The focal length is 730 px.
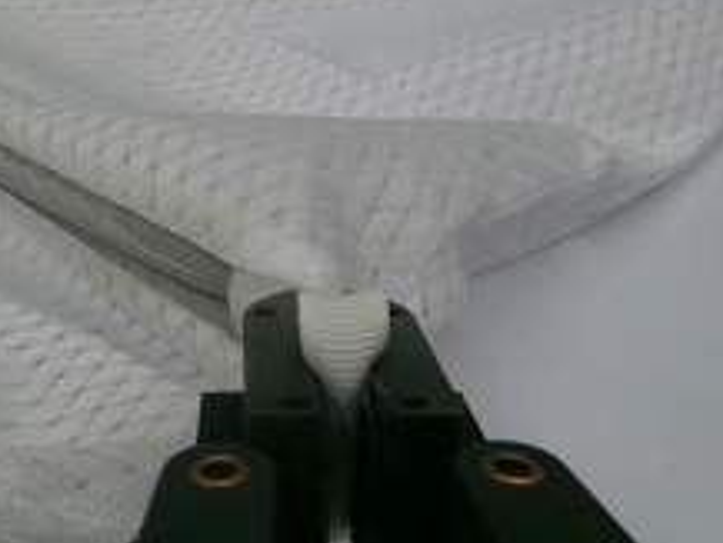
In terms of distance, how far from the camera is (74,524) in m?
0.12

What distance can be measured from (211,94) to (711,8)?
0.548 feet

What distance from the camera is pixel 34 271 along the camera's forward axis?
0.577 feet

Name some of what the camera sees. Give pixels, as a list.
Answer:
- bunched mesh (341, 331)

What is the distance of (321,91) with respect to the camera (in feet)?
0.78

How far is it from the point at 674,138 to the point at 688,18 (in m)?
0.04

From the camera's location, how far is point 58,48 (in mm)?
243

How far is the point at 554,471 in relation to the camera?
0.07m

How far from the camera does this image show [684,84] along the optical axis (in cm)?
24.7

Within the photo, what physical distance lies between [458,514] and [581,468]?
107mm

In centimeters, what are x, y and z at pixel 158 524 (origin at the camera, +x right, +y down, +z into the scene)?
(-1.8, 2.2, 6.0)

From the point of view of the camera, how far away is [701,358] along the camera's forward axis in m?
0.19

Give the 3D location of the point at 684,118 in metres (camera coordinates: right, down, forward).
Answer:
(0.099, -0.048, 0.244)

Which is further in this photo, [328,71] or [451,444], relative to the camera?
[328,71]

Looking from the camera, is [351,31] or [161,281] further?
[351,31]

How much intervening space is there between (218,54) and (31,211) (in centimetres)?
9.5

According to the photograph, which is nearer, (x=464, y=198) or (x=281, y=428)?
(x=281, y=428)

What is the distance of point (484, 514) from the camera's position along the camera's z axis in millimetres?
65
